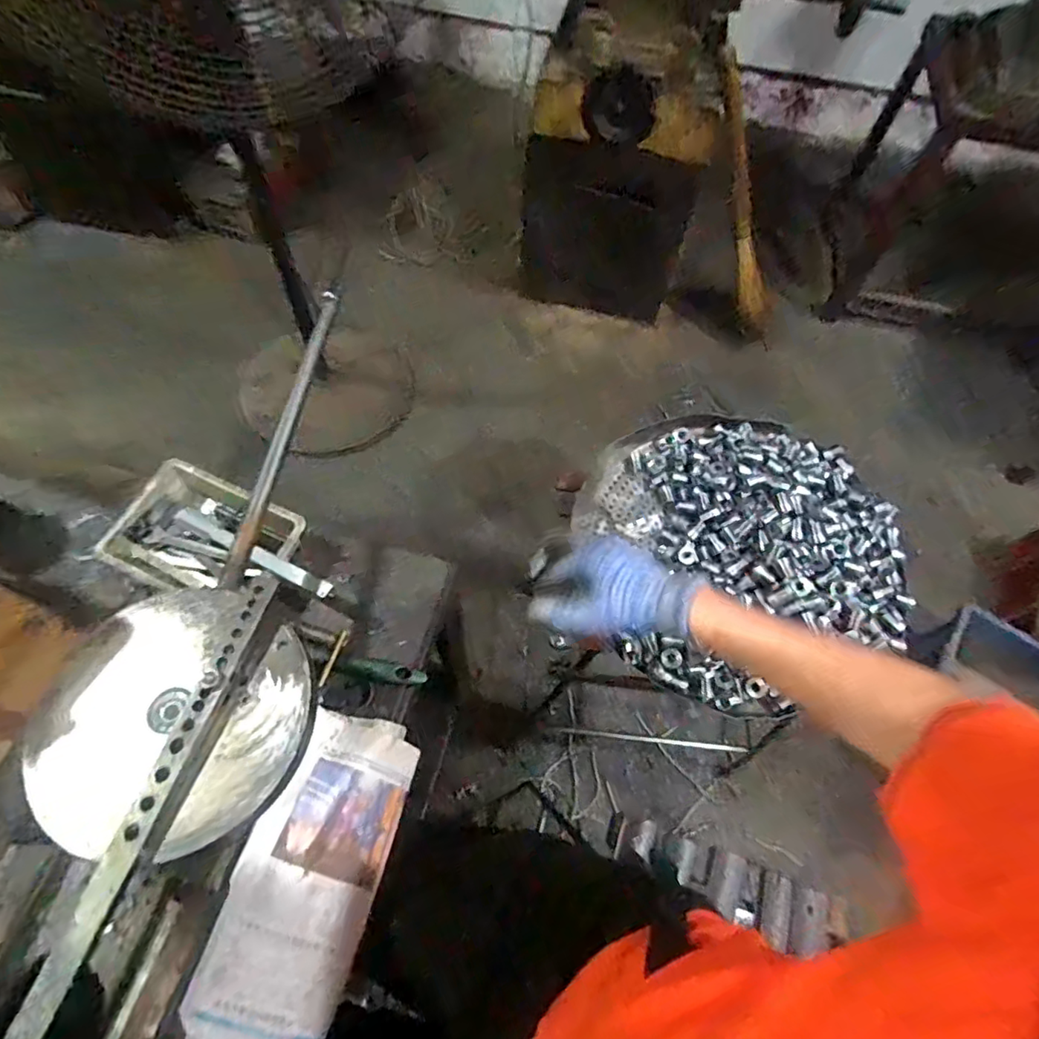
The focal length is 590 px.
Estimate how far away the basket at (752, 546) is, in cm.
68.8
